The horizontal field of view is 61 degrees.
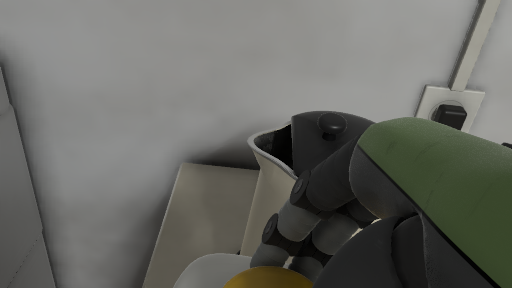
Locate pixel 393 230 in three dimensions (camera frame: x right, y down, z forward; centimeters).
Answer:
(2.9, 1.9, 9.3)

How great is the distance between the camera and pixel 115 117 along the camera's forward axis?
65.9cm

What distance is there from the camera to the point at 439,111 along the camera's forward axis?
604 mm

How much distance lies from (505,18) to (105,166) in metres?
0.618

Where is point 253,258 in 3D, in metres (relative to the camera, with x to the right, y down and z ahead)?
(-0.001, 0.050, 0.190)

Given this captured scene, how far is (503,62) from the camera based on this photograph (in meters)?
0.584

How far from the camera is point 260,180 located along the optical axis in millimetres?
384

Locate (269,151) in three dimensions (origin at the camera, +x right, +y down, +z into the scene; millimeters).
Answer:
(12, 7, 397)

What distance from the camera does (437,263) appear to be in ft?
0.237

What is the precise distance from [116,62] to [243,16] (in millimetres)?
191

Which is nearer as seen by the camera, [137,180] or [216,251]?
[216,251]

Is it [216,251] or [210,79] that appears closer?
[216,251]

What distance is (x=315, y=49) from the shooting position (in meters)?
0.585

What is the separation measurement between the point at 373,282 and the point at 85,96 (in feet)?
2.060

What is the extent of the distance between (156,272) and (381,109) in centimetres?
38.0

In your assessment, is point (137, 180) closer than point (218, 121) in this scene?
No

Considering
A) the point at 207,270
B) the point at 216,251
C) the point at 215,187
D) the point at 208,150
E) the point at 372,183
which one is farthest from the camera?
the point at 208,150

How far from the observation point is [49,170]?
723mm

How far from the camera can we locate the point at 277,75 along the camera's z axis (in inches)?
23.96

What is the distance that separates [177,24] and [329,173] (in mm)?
469

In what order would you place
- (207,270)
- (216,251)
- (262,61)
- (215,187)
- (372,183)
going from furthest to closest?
(215,187), (262,61), (216,251), (207,270), (372,183)

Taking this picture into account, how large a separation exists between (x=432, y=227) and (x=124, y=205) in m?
0.736

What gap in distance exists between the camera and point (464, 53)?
1.862 feet
